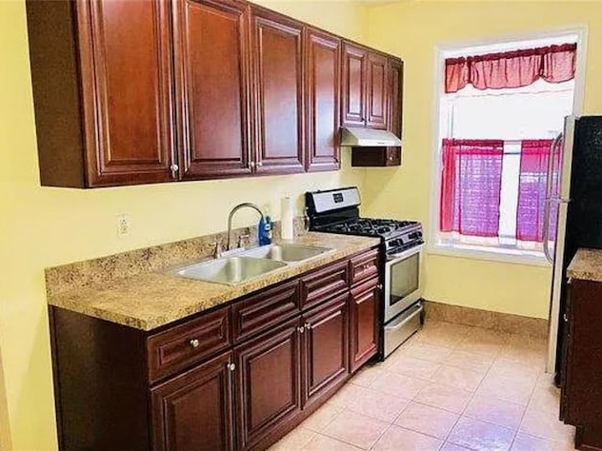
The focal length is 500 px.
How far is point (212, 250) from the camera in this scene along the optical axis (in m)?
2.94

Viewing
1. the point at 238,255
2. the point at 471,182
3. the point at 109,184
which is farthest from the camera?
the point at 471,182

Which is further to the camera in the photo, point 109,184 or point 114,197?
point 114,197

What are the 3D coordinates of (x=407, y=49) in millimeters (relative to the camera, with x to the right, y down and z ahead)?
(911, -1516, 4283)

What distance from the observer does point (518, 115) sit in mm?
3982

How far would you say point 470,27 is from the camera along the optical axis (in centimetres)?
397

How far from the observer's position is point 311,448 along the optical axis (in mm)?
2590

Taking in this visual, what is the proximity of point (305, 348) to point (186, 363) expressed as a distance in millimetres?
897

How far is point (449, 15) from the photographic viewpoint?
13.3 feet

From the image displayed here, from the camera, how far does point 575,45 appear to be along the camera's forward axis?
364 centimetres

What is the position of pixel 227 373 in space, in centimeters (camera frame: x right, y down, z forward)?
(-33, 65, 220)

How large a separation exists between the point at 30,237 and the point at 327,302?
1.58 meters

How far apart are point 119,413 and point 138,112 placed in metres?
1.22

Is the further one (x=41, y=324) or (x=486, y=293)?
(x=486, y=293)

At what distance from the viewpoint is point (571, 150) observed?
2.97 meters

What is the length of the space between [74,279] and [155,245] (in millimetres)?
480

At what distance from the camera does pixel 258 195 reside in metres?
3.33

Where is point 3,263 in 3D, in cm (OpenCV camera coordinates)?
(-120, 15, 200)

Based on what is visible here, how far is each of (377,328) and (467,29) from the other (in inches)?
97.4

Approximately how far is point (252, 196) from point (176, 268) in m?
0.86

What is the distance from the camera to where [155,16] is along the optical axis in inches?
82.7

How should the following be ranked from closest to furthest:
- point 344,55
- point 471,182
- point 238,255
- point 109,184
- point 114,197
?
point 109,184
point 114,197
point 238,255
point 344,55
point 471,182
